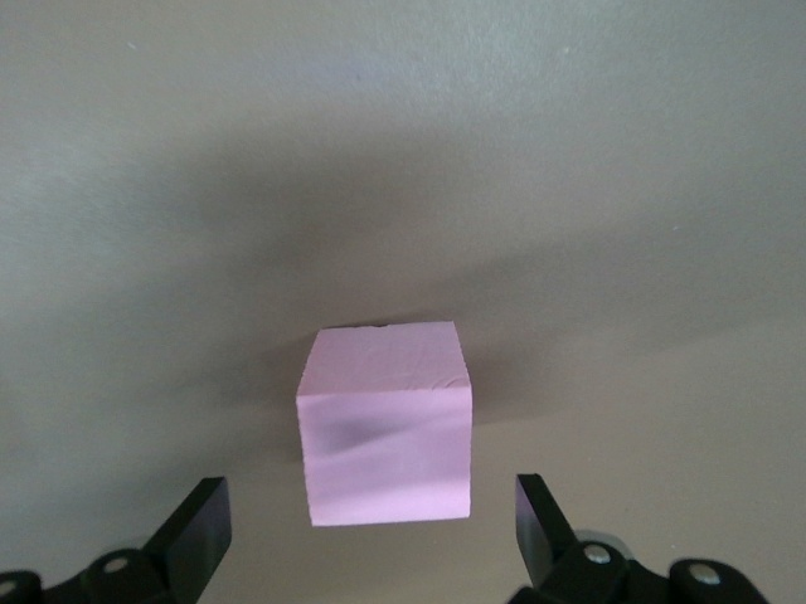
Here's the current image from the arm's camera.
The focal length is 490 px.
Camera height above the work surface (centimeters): 20.2
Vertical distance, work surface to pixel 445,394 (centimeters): 6.0
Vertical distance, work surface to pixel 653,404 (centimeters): 0.0
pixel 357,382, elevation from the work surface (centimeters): 5.1
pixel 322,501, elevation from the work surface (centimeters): 6.3
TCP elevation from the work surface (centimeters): 7.2
